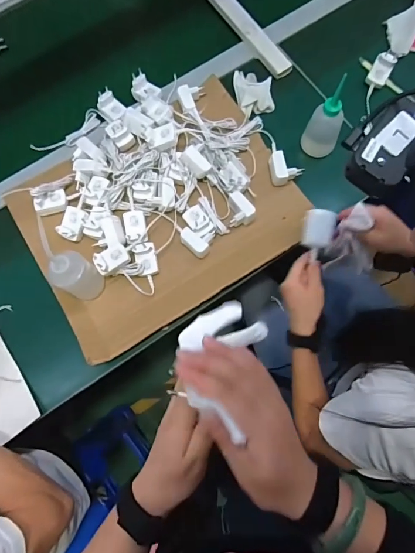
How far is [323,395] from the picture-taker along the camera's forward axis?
59.3 cm

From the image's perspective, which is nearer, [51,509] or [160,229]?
[51,509]

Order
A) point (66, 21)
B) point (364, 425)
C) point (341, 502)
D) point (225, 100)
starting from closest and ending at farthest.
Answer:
point (341, 502) → point (364, 425) → point (225, 100) → point (66, 21)

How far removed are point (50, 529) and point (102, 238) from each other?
0.46m

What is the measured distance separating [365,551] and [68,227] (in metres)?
0.63

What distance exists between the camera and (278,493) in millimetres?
298

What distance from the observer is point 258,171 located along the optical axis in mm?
755

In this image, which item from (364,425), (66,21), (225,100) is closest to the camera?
(364,425)

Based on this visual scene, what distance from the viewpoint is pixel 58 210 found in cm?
73.6

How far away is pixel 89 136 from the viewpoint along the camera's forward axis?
787 millimetres

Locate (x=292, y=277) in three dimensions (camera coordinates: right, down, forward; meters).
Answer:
(0.134, 0.002, 0.593)

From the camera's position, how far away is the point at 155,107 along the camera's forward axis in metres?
0.76

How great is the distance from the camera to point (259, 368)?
13.02 inches

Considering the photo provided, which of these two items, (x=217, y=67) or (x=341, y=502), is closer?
(x=341, y=502)

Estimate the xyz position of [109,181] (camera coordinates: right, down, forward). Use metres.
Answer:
(-0.191, -0.184, 0.736)

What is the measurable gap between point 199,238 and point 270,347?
330 millimetres

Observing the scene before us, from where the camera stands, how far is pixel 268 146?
0.76m

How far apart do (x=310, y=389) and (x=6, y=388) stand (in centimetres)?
52.0

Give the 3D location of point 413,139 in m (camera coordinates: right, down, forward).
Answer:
(0.188, -0.125, 0.344)

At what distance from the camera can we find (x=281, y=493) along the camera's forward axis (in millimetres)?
297

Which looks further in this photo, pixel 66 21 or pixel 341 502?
pixel 66 21

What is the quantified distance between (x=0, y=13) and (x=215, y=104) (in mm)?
560

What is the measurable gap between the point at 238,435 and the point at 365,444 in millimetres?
246
